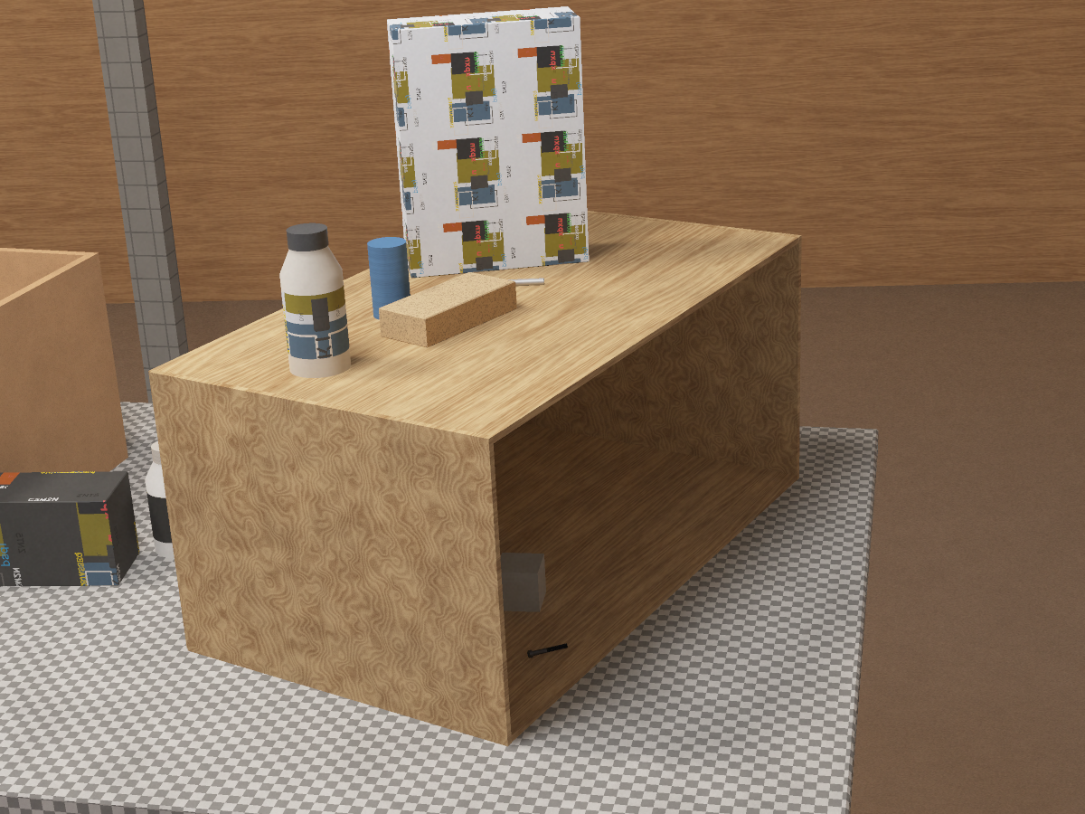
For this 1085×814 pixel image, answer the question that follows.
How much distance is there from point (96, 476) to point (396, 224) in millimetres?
2994

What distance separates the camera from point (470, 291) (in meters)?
1.40

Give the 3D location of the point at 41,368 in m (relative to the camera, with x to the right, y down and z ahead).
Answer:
(-0.472, -0.036, 1.642)

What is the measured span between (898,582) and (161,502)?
1.72 meters

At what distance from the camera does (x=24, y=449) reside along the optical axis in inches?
64.01

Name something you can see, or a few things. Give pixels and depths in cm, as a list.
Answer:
- cube (523, 582): 143.2 cm
- bolt (546, 650): 137.3 cm

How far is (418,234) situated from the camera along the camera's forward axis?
1.51 metres

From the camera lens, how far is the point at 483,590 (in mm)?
1225

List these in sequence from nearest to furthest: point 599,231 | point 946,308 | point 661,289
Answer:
point 661,289, point 599,231, point 946,308

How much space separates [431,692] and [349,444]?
0.20m

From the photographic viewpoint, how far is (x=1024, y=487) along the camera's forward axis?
3.30 metres

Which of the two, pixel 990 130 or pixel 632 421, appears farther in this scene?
pixel 990 130

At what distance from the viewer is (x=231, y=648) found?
138.9 cm

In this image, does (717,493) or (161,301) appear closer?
(717,493)

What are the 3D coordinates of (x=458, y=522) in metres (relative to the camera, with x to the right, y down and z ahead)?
(-0.058, 0.080, 1.215)

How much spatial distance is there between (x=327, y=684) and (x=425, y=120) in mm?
478

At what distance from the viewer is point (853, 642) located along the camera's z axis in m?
1.38

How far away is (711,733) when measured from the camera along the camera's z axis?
1269 millimetres
